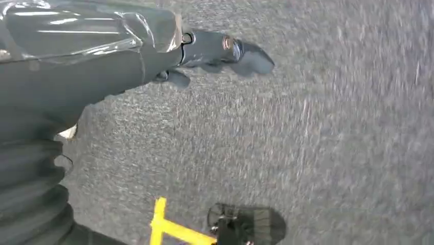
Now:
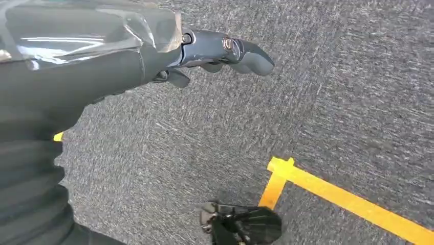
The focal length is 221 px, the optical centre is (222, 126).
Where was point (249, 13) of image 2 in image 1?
out of view
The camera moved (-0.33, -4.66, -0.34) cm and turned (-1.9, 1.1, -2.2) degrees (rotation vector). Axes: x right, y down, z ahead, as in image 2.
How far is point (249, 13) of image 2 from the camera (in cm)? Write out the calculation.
In image 1: out of view, so can't triangulate
Estimated depth: about 37.4 cm
